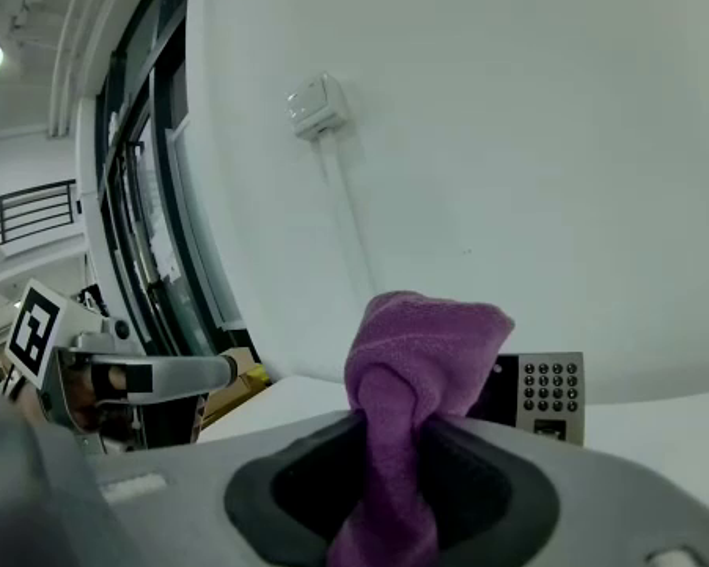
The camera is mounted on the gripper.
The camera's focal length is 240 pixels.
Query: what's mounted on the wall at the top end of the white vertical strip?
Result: a white switch or socket box
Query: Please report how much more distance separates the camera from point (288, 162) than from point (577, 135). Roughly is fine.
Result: About 227 mm further away.
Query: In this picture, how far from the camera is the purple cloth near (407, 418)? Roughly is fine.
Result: I'd estimate 89 mm.
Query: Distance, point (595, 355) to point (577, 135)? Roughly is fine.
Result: Close to 316 mm.
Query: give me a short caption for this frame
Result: Gripper holding a purple cloth
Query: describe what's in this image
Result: A gripper holds a bunched purple cloth in front of a white wall, with a keypad device on a white surface behind it and another gripper-like device with a square black-and-white marker at left.
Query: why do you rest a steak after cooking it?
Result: so it keeps more of its juices
